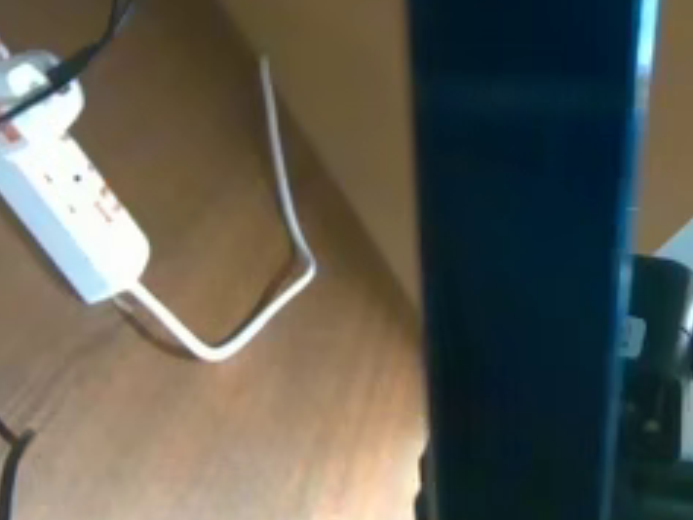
depth at the spot at (54, 410) (cm) = 58
Euclidean the spot at (331, 65)–the spot at (203, 68) (cm) = 14
the spot at (203, 68) distance from lens (cm) = 88
distance camera to the spot at (267, 144) (cm) = 93
